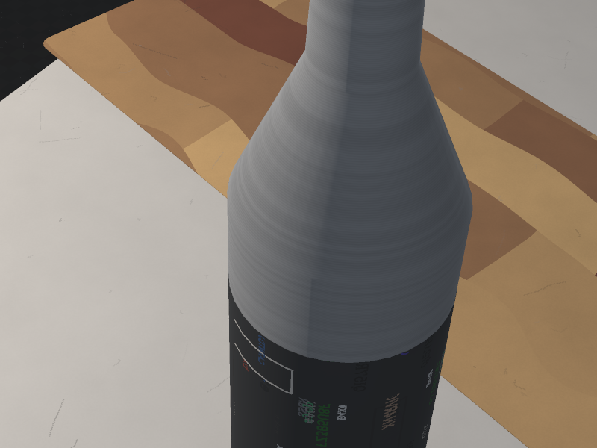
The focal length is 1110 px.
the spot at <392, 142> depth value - 12 inches
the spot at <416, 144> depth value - 12 inches
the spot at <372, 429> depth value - 15 inches
